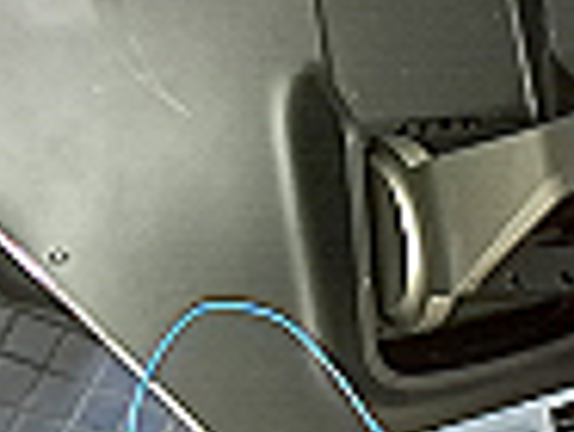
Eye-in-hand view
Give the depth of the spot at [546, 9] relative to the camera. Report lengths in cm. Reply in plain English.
The spot at [546, 9] has a depth from the camera of 45.9 centimeters.
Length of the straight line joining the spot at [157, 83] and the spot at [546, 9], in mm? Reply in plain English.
The distance separating the spot at [157, 83] and the spot at [546, 9] is roughly 327 millimeters.
